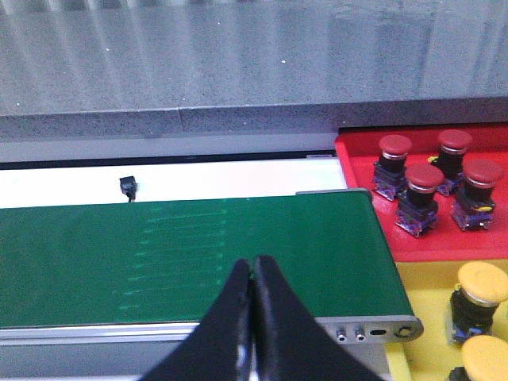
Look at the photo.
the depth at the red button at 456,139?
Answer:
Close to 46.2 cm.
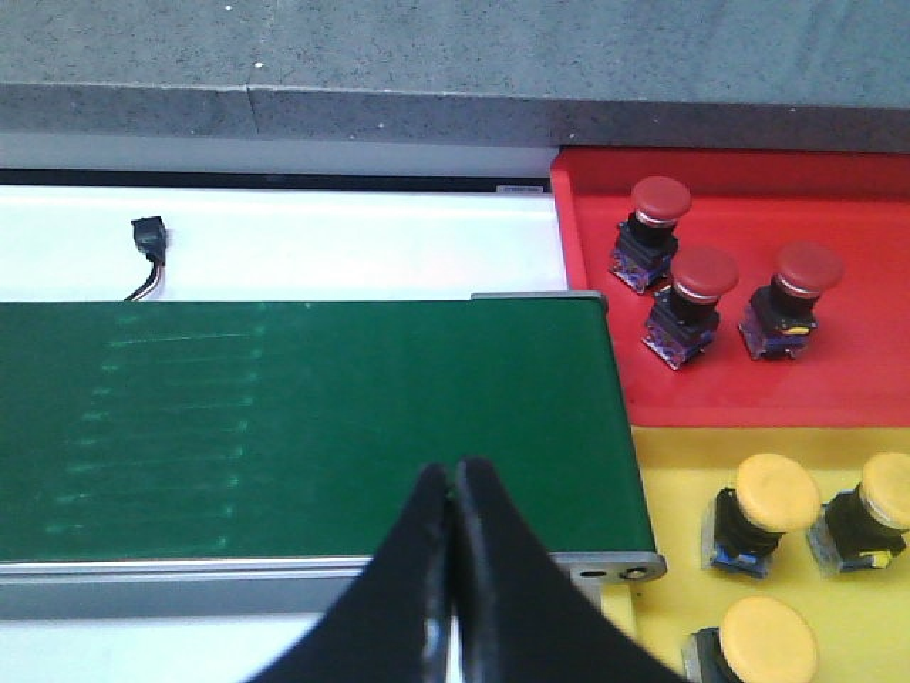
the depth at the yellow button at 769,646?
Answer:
Close to 27.7 cm.
